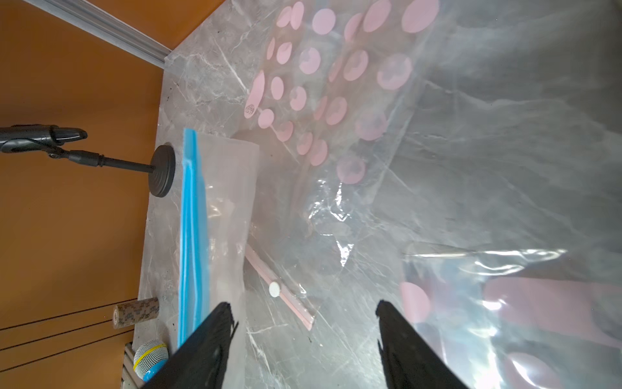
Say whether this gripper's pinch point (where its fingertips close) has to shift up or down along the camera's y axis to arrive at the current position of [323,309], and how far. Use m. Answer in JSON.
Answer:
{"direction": "down", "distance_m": 0.064}

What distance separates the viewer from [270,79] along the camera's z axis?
0.300m

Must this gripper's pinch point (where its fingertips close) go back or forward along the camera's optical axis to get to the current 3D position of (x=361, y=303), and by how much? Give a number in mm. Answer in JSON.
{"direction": "forward", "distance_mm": 106}

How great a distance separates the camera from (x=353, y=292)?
207 mm

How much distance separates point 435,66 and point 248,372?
1.240ft

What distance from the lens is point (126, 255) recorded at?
0.550 m

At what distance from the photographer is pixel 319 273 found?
0.757 ft

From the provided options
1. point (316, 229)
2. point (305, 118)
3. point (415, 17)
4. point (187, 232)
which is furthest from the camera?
point (305, 118)

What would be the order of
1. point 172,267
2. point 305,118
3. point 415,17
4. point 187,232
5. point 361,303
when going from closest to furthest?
1. point 187,232
2. point 415,17
3. point 361,303
4. point 305,118
5. point 172,267

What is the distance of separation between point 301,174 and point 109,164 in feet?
1.391

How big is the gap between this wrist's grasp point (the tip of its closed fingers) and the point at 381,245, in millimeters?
121

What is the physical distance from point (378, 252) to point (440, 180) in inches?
2.99

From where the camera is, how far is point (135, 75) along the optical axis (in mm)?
577

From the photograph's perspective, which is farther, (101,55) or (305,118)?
(101,55)

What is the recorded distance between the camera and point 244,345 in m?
0.288

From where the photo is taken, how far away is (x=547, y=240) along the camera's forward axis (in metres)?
0.135

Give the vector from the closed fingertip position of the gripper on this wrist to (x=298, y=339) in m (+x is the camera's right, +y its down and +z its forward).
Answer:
(-0.007, 0.102, 0.144)

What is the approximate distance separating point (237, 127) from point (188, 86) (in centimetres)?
23.5

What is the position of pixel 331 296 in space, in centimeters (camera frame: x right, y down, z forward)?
(2.8, 10.0, 22.0)

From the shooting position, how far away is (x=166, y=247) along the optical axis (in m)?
0.468

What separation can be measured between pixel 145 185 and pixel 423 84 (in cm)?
65.1

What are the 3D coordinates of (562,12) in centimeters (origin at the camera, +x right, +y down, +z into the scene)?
(16.8, -10.7, 14.1)

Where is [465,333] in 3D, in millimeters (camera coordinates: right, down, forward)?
(114, 94, 153)

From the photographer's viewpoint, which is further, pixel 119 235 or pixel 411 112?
pixel 119 235

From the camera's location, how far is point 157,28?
1.785 ft

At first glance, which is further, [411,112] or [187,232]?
[411,112]

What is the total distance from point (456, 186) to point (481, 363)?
113 millimetres
